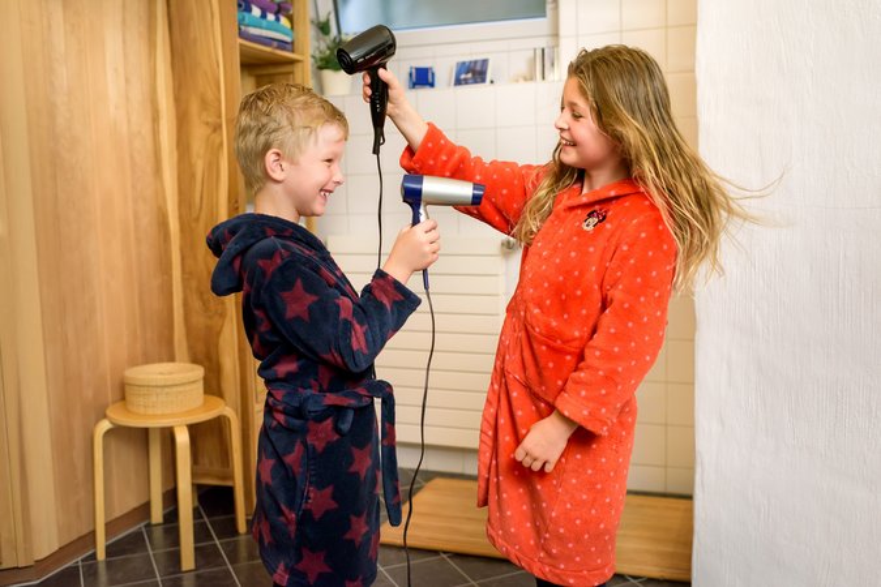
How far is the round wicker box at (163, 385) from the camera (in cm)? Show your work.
Opposite edges: (124, 388), (204, 388)
Physical size ≈ 23.8 cm
Size in the image = 204 − 124 = 80 px
Focal length ≈ 860 px
Depth = focal length × physical size ÷ size in the image = 860 × 23.8 ÷ 80 = 255.8 cm
